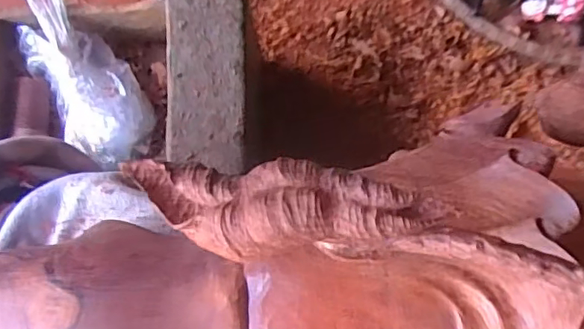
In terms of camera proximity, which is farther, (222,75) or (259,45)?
(259,45)

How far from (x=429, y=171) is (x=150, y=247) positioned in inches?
4.77

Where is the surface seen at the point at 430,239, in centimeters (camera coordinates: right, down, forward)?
(4.5, 2.5, 18.2)

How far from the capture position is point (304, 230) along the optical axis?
17.3cm

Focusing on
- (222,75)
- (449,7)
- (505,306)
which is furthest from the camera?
(449,7)

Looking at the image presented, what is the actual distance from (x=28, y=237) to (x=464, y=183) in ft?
0.706

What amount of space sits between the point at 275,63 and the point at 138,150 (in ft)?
0.524

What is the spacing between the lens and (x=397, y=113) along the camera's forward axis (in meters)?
0.526

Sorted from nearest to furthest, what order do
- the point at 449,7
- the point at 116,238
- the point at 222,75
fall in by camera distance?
the point at 116,238
the point at 222,75
the point at 449,7

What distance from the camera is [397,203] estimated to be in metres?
0.174

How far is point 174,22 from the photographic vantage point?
0.421 meters

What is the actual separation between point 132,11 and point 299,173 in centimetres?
32.7

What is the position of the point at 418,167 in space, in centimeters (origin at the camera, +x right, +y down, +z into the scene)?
(5.2, 0.2, 23.5)

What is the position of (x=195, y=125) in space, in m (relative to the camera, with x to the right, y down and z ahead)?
(-0.072, -0.027, 0.403)

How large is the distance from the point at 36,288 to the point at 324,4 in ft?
1.398

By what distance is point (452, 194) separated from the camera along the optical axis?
8.68 inches

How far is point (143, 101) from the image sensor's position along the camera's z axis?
1.528ft

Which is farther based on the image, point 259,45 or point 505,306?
point 259,45

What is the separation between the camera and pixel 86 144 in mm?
449

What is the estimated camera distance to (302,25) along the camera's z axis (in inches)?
21.86

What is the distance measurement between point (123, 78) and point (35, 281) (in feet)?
0.871

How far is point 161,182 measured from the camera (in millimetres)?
194
